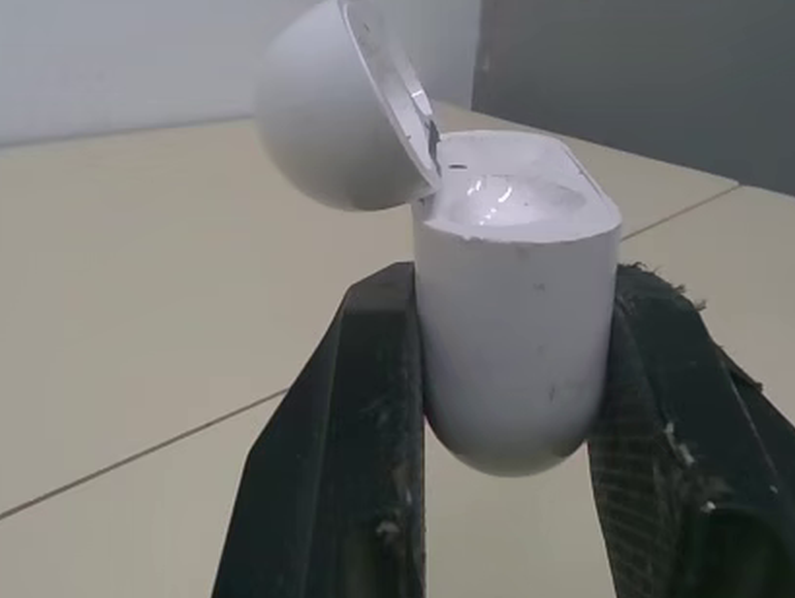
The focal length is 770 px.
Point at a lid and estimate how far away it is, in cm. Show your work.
Position in the image: (344, 109)
Opposite edges: (295, 21), (388, 207)
Apparent size = √((388 − 295)² + (207 − 21)²) = 208 px
Real size ≈ 2.0 cm
Depth = focal length × real size ÷ apparent size = 770 × 2.0 ÷ 208 = 7.4 cm
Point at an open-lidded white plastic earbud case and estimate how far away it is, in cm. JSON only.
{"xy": [538, 307], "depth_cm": 7.0}
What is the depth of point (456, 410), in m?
0.077
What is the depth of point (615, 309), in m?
0.079
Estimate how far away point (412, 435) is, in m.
0.063
